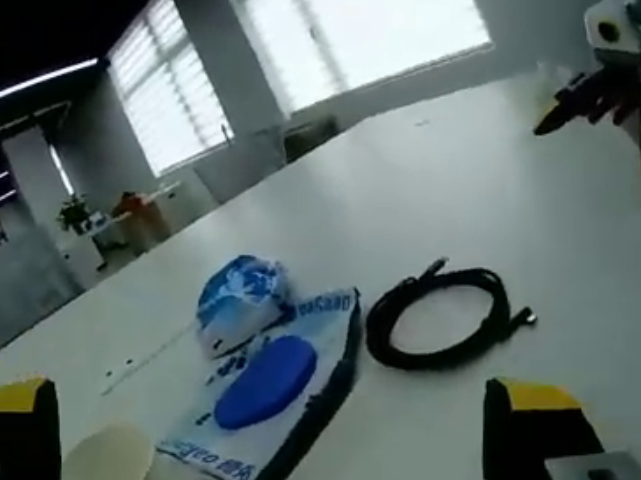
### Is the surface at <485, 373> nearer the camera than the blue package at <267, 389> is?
yes

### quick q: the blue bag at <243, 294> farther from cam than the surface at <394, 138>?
no

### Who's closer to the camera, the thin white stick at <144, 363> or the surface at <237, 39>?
Pretty sure it's the thin white stick at <144, 363>.

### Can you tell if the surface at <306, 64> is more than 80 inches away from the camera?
yes

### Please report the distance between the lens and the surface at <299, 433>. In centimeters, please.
23.1 centimeters, roughly.

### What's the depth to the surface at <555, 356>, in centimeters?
It's about 21.1 centimeters away.

